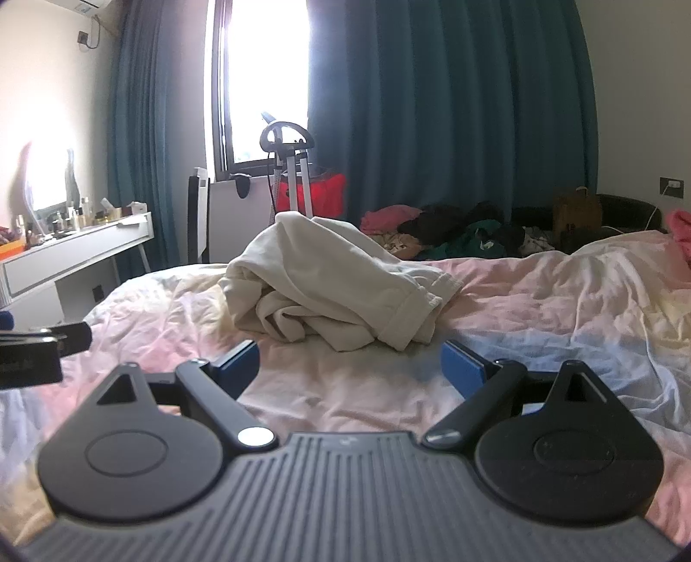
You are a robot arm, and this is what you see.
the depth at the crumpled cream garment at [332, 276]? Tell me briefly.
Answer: 0.47 m from the camera.
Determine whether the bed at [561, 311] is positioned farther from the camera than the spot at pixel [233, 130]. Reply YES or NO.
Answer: NO
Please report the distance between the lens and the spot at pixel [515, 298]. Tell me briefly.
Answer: About 0.54 m from the camera.
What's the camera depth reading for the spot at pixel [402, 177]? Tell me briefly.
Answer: About 1.71 m.
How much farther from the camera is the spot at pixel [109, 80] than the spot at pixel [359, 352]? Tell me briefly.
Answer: Close to 1.13 m.
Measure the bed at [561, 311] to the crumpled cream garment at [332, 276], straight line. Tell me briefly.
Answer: Best guess: 0.41 m.
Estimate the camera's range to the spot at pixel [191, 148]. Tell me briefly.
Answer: Somewhere near 1.83 m.
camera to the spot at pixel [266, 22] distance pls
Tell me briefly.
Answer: I'd say 1.60 m.
